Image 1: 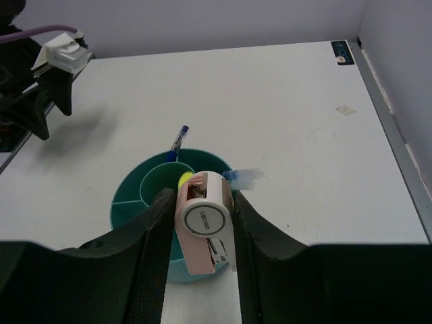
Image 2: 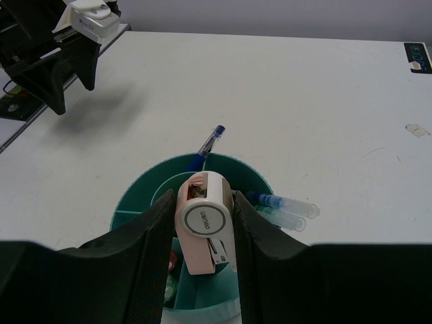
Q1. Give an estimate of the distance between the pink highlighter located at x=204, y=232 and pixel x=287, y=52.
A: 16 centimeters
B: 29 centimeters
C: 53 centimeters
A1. C

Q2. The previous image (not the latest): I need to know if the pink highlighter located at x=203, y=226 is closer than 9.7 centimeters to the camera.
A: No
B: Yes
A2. A

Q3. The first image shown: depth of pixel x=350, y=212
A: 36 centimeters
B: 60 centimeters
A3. A

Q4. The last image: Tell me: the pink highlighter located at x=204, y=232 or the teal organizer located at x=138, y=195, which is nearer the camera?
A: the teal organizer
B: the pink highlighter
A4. B

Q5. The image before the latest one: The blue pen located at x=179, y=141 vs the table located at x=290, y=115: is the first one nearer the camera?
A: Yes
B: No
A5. A

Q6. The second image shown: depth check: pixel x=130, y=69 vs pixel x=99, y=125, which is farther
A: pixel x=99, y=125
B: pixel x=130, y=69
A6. B

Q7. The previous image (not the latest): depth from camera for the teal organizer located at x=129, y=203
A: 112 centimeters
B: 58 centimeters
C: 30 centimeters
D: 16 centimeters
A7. C

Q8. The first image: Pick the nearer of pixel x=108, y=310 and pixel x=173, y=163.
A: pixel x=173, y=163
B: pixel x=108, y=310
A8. B

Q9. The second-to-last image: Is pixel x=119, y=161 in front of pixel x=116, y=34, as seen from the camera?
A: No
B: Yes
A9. B

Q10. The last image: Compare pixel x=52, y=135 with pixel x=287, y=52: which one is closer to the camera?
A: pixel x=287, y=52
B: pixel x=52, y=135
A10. B

